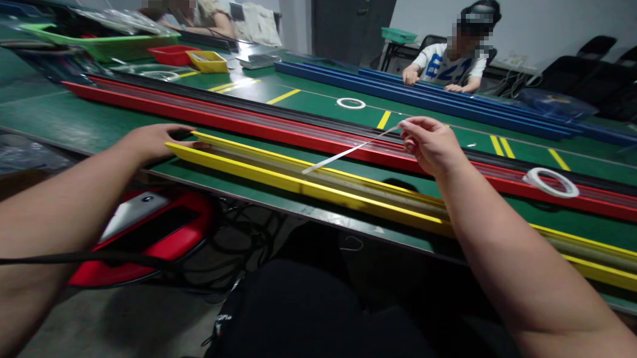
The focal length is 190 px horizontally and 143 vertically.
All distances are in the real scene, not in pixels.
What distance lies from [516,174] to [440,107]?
449 millimetres

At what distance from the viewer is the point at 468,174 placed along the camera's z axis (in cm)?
23.0

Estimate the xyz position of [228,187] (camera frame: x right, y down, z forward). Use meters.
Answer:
(-0.166, 0.021, 0.403)

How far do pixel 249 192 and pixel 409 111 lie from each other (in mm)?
740

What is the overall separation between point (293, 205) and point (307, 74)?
2.607ft

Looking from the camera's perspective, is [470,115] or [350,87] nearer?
[470,115]

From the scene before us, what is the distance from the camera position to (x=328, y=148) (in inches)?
17.37

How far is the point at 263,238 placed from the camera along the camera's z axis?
105.3cm

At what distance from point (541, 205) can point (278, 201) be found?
23.29 inches

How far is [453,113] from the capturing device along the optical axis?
0.639 metres

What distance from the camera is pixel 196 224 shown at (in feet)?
1.771

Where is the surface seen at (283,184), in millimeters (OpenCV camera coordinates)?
(-61, 12, 364)

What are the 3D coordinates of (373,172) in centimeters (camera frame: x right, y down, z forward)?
(12.8, -2.1, 41.9)

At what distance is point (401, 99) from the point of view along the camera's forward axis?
69.3 cm

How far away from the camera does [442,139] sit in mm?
249

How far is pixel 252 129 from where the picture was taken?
479 millimetres

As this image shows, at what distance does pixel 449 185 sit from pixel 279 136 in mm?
386

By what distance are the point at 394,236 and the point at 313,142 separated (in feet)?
1.033

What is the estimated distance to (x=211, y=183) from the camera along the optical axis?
1.360ft
